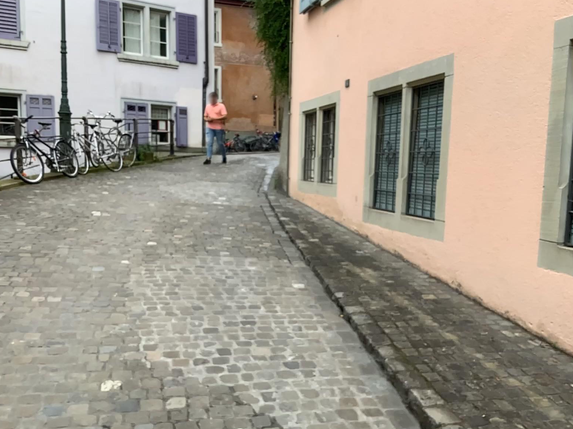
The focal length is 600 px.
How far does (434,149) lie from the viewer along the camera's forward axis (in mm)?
4751

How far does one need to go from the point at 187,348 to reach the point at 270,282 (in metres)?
1.44

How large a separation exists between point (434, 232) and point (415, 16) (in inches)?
71.4

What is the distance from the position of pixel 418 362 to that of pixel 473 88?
6.58 feet

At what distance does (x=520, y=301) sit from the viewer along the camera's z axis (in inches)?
142

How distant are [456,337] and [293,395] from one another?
3.79 ft

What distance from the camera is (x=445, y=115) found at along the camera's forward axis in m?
4.47

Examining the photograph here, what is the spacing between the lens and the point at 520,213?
3609 mm

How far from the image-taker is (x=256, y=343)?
3409 mm

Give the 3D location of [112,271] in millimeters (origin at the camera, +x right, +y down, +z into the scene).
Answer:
(-1344, 440, 4607)

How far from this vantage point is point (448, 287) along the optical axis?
4453 millimetres

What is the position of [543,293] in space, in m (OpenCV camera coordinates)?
(1.47, 0.45, 3.42)

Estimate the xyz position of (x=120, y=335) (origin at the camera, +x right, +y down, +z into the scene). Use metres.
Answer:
(-0.94, 0.69, 3.38)

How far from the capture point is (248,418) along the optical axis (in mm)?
2613

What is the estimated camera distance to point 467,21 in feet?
13.7

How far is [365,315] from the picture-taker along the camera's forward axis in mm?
3856

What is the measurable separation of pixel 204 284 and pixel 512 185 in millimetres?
2254
